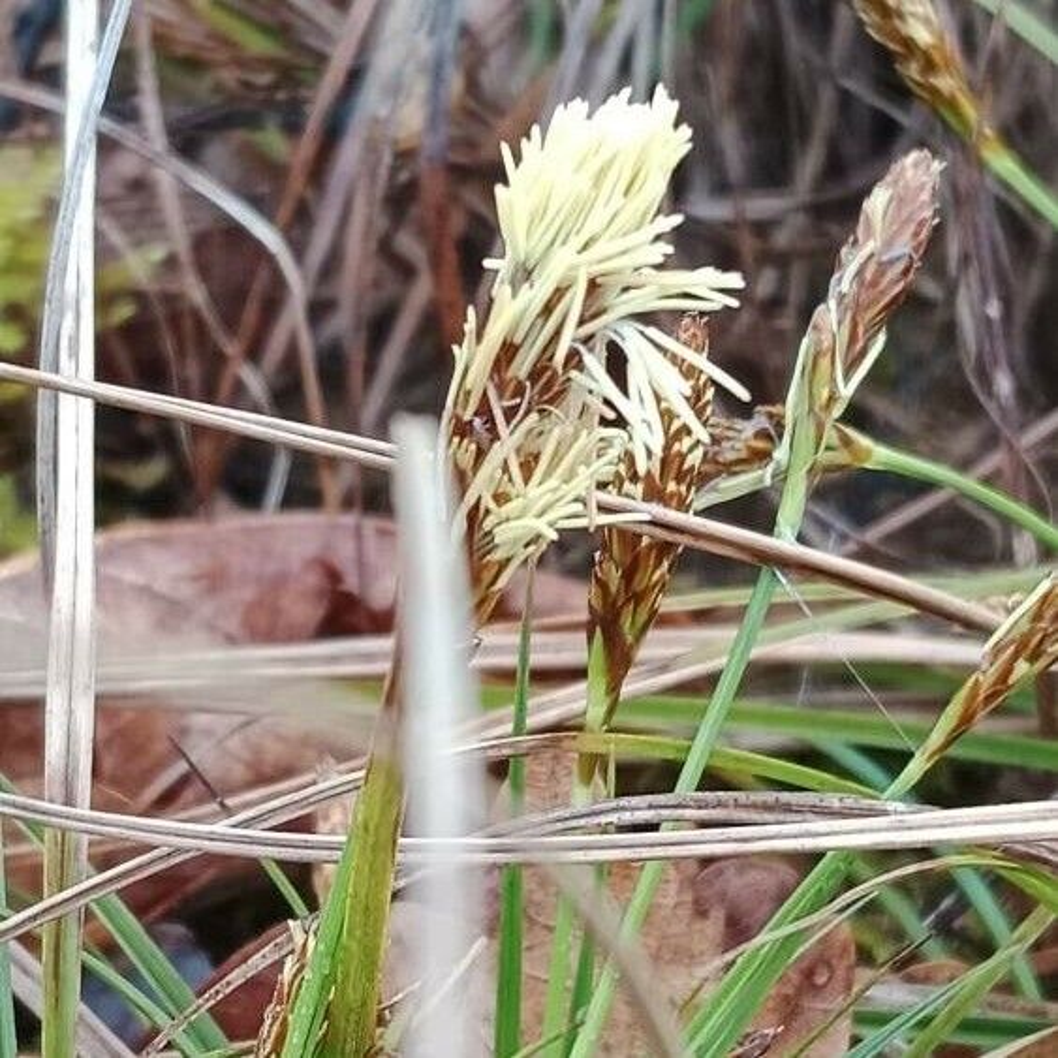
Weighing the blurred white stem near (x=438, y=730) against the flower stalk near (x=805, y=444) for camera distance, the nearer is the blurred white stem.
In camera coordinates, the spot at pixel (x=498, y=668) has a depth of 16.7 centimeters.
In camera coordinates, the spot at pixel (x=557, y=397) has a depth of 8.5 centimeters.
From the look of it, the sedge plant near (x=529, y=451) is 8.5 centimeters from the camera.
Measured from the camera, the fallen dry leaf near (x=698, y=938) is 12.9 centimeters away.
A string stretched from the flower stalk near (x=805, y=444) to the sedge plant near (x=529, y=451) would measure 2.6 centimeters.
Measured point to point, the spot at pixel (x=557, y=397) and the fallen dry leaf near (x=698, y=938) are 5.1 centimeters apart.
In camera coordinates, the spot at pixel (x=1011, y=718) has a depth of 17.1 centimeters.
